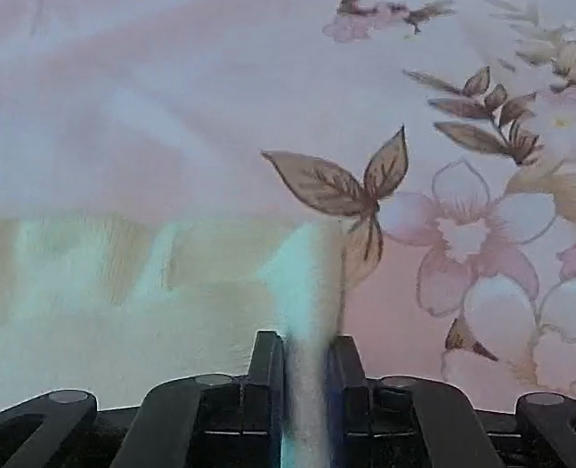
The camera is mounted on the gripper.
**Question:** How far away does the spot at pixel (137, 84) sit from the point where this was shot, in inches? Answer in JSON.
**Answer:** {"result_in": 10.3}

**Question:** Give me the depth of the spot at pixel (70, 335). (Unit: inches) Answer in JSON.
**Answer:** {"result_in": 6.8}

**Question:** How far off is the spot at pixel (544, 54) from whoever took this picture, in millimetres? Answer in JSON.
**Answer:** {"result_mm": 232}

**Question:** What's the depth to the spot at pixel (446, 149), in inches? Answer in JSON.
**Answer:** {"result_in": 8.2}

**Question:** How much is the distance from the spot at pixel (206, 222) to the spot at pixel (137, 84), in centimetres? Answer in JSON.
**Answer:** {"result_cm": 9.2}

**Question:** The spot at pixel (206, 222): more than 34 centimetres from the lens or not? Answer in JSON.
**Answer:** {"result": false}

